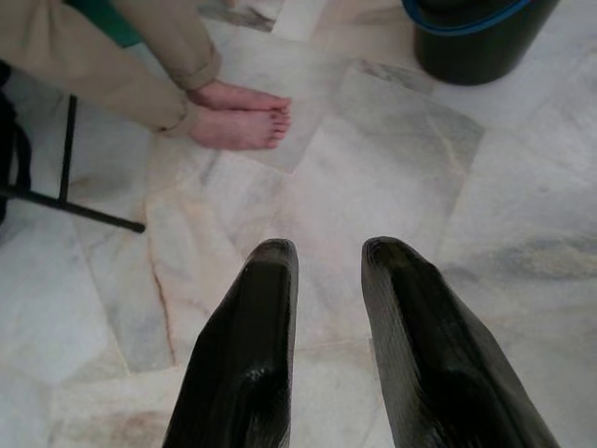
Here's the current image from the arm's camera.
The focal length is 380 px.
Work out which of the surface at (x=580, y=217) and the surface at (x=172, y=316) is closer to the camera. I'd say the surface at (x=580, y=217).
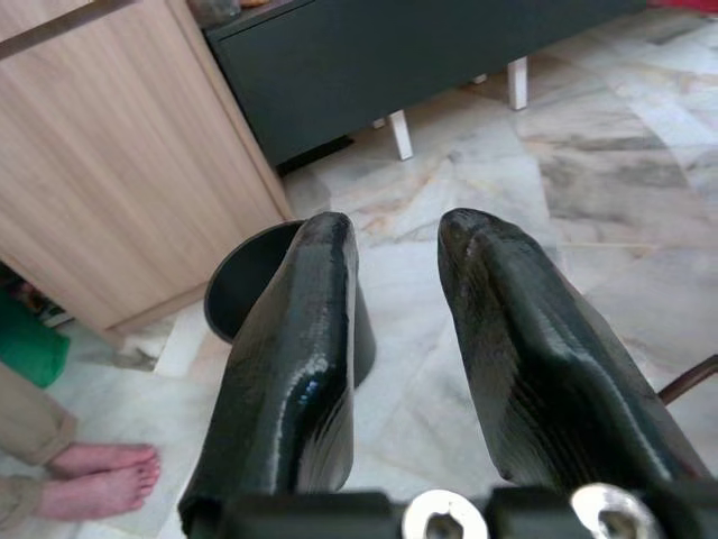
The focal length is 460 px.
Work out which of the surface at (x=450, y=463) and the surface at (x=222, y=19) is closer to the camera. I'd say the surface at (x=450, y=463).
